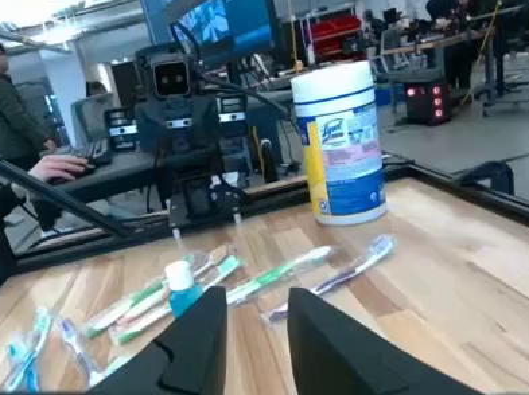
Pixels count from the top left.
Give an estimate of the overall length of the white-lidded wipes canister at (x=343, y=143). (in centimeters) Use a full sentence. Measured along its longest side, the white-lidded wipes canister at (x=343, y=143) is about 21.5 centimeters.
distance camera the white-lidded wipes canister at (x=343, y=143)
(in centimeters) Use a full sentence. Seen from the camera, the white-lidded wipes canister at (x=343, y=143) lies at a depth of 58.1 centimeters.
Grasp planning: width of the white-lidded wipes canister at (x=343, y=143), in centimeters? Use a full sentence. The width of the white-lidded wipes canister at (x=343, y=143) is 10.0 centimeters.
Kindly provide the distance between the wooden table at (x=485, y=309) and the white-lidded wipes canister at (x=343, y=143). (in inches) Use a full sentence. The Euclidean distance from the wooden table at (x=485, y=309) to the white-lidded wipes canister at (x=343, y=143) measures 11.0 inches.
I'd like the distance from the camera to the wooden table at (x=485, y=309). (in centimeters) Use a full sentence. The range from the camera to the wooden table at (x=485, y=309) is 38.3 centimeters.
